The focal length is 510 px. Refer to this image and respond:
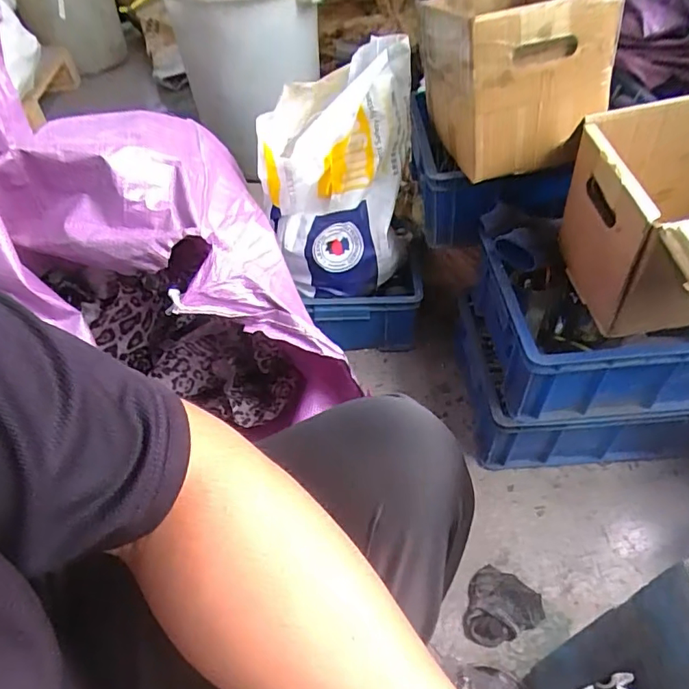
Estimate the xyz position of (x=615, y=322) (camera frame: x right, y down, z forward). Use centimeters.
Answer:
(33.9, -2.8, 63.7)

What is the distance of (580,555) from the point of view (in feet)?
2.450

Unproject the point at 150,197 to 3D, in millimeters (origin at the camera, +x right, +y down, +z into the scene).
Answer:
(-223, -169, 585)

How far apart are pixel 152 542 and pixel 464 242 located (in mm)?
720

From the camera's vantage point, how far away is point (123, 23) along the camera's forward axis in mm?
1985

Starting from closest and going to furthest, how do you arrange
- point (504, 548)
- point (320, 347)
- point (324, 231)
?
point (320, 347) → point (504, 548) → point (324, 231)

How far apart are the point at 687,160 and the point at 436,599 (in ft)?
2.153

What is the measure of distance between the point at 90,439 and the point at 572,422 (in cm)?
68.9

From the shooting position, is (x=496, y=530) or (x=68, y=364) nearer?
(x=68, y=364)

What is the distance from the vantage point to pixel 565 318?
81.9 cm

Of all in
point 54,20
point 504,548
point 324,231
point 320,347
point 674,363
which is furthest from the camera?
point 54,20

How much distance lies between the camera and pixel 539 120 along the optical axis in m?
0.684

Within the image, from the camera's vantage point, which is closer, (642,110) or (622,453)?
(642,110)

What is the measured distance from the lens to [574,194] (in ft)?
2.217

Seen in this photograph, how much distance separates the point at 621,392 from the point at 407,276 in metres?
0.489

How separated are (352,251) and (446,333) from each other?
29.1 centimetres

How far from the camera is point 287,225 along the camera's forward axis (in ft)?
2.917

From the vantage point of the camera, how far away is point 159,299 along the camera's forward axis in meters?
0.753

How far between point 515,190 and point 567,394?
0.310 meters

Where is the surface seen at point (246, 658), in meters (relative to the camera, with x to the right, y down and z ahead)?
(-0.045, 0.145, 0.235)

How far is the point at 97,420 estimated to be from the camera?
0.768ft

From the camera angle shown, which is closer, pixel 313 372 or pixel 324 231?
pixel 313 372

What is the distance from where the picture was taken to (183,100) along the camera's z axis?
170.3cm
